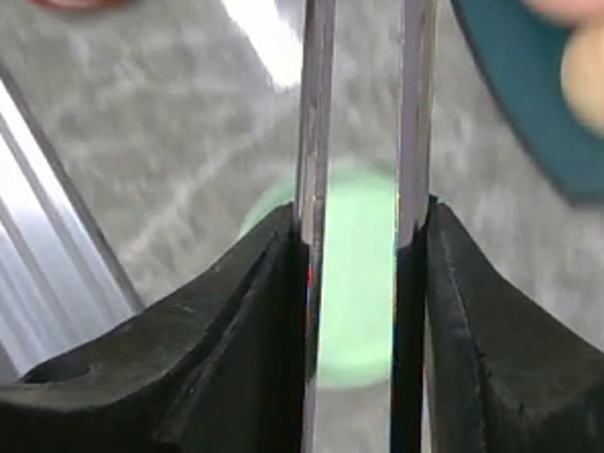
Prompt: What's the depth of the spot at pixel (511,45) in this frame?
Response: 38.7cm

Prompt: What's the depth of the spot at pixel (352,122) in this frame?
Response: 43.6cm

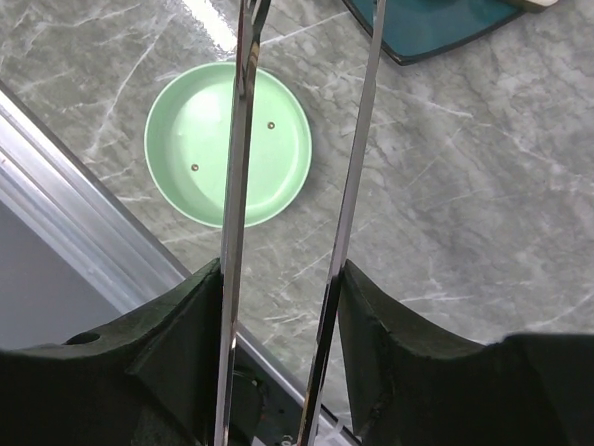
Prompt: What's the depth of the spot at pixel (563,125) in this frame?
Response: 25.8cm

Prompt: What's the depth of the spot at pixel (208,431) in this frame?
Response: 11.6cm

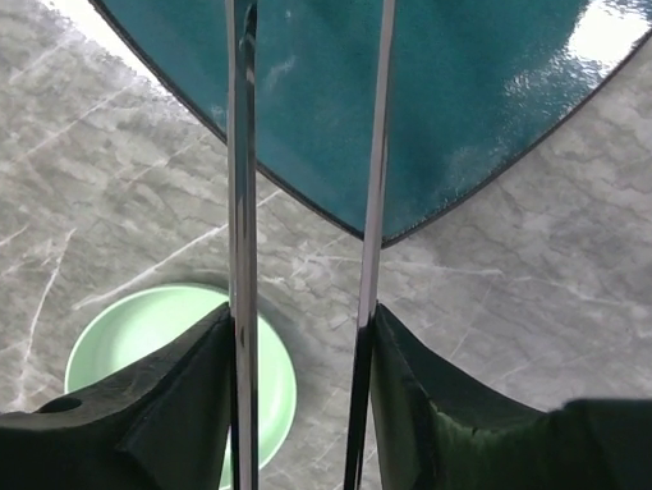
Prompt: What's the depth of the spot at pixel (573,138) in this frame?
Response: 21.4cm

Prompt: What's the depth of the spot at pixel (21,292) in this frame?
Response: 27.1cm

